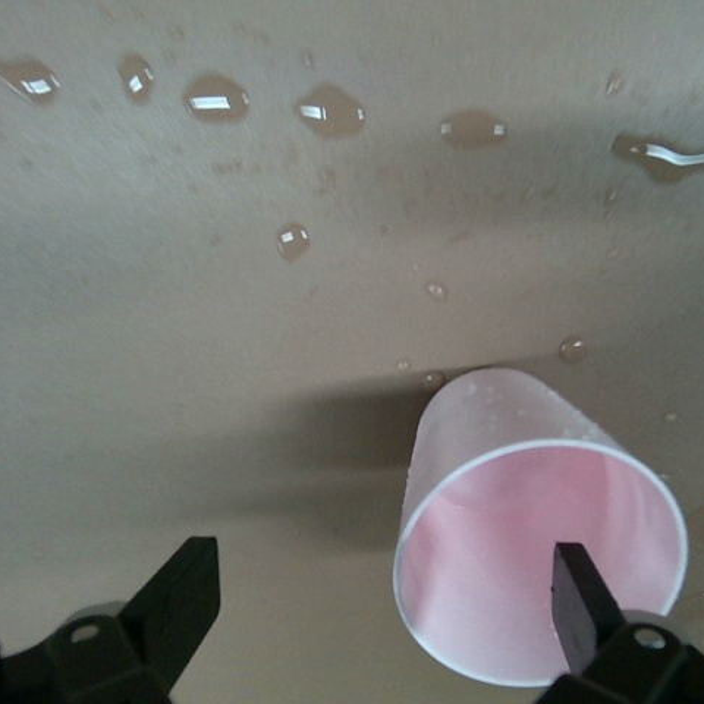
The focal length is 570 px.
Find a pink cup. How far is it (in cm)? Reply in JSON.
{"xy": [514, 475], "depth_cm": 22.4}
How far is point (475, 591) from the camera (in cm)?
18.2
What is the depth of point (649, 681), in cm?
9.2
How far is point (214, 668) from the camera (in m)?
0.258
